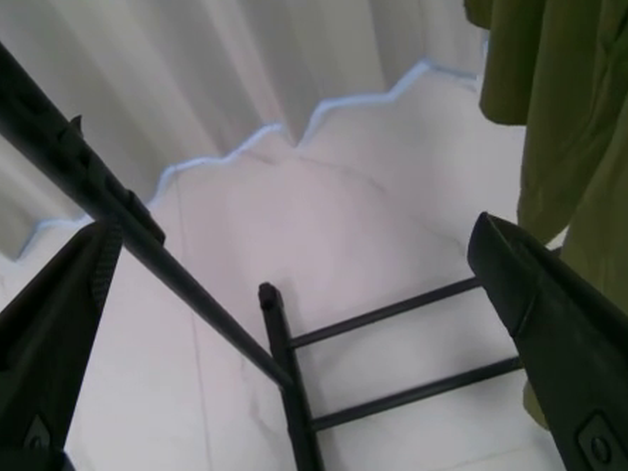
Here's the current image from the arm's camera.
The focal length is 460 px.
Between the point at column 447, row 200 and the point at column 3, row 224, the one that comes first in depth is the point at column 447, row 200.
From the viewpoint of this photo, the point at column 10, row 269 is 112.6 centimetres away.
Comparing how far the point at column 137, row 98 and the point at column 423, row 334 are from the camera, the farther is the point at column 137, row 98.
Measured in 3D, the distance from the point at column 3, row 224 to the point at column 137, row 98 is 50.5 centimetres.
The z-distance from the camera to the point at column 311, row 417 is 75.1 centimetres.
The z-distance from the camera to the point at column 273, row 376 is 69.1 centimetres.
